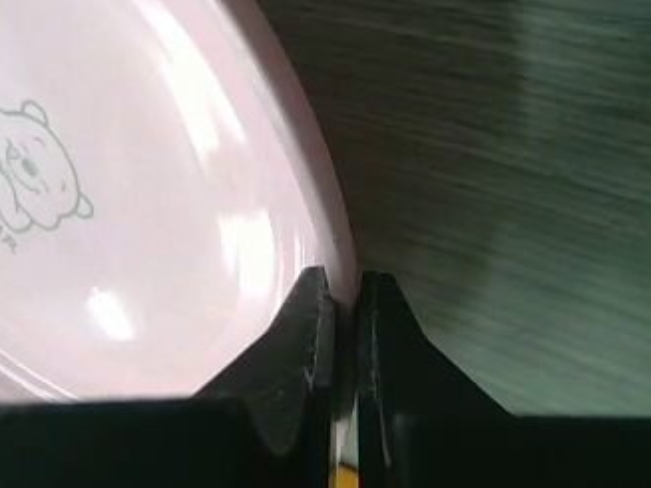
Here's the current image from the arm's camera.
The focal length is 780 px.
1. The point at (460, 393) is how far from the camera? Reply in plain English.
8.6 cm, roughly.
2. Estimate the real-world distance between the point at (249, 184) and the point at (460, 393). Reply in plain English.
About 7.7 cm.
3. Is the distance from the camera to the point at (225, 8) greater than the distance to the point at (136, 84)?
No
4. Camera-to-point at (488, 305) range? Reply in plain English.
That's 17.2 cm.
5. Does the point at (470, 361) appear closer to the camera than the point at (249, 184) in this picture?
No
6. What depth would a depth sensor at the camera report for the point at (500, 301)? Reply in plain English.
Roughly 17.0 cm.
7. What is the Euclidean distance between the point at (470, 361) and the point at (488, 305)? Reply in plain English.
Looks like 1.6 cm.
